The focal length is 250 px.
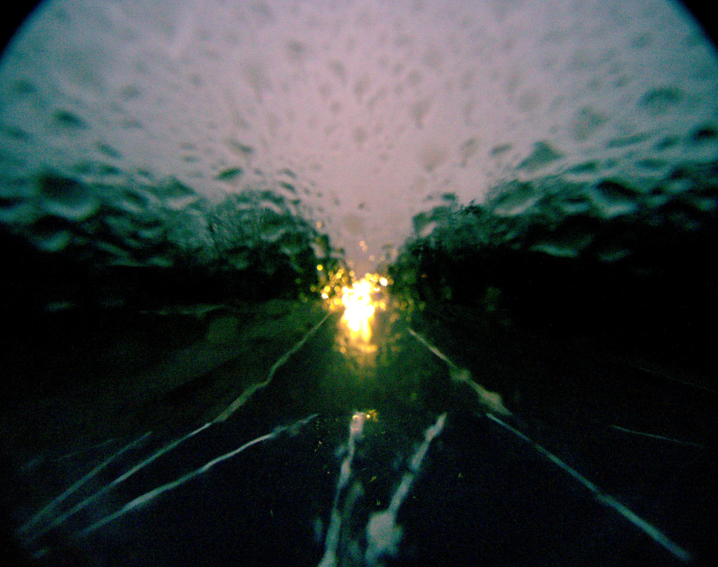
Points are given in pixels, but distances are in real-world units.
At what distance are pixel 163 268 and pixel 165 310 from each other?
16157 mm

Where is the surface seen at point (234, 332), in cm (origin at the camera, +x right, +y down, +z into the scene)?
(-499, 185, 1002)

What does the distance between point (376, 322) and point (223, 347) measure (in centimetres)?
595

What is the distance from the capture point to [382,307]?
58.3ft

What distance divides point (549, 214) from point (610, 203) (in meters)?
5.33

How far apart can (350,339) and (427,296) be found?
35310mm

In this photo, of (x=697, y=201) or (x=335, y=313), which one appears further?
(x=697, y=201)

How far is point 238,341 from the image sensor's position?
852 cm

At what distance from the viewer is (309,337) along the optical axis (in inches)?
332

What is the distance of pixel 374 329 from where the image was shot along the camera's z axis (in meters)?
9.43

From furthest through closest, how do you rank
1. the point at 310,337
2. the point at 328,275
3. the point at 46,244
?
the point at 328,275, the point at 46,244, the point at 310,337

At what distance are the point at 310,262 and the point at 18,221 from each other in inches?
1840

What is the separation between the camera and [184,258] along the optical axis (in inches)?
2535

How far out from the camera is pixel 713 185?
15.3 metres

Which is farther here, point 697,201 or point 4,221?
point 4,221

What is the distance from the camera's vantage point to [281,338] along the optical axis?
344 inches

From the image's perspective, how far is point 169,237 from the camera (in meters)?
37.9

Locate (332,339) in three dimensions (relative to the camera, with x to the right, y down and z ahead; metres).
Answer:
(-0.89, 1.68, 7.95)

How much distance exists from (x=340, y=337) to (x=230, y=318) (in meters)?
10.0

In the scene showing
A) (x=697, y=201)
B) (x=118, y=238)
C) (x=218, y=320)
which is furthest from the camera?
(x=118, y=238)

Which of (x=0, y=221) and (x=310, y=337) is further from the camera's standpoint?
(x=0, y=221)

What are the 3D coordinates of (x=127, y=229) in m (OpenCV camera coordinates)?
(-29.12, -7.04, 31.44)

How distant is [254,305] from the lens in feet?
82.2
